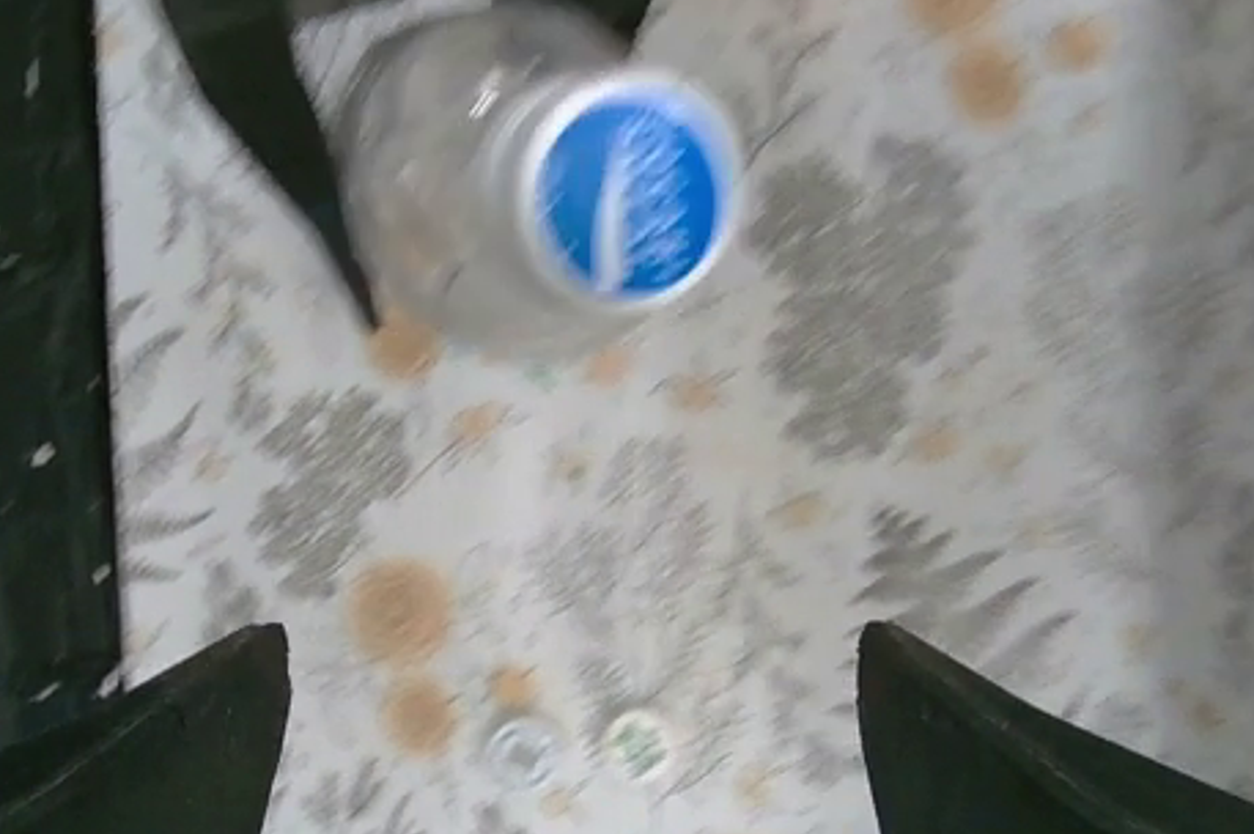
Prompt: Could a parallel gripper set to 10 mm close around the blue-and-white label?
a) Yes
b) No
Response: b) No

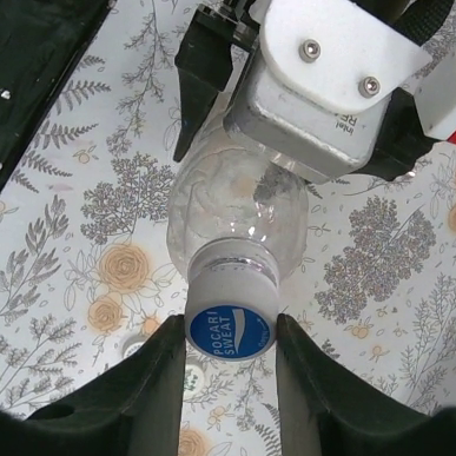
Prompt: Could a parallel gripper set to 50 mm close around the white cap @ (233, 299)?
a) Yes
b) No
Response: a) Yes

